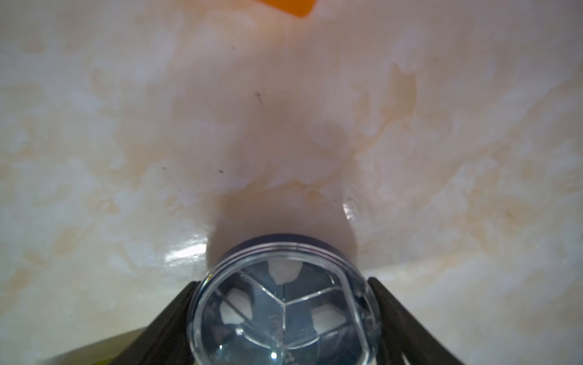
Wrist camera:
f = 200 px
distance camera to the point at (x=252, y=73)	8cm
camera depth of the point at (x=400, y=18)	8cm
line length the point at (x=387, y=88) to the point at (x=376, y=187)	4cm
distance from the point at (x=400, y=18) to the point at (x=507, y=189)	9cm
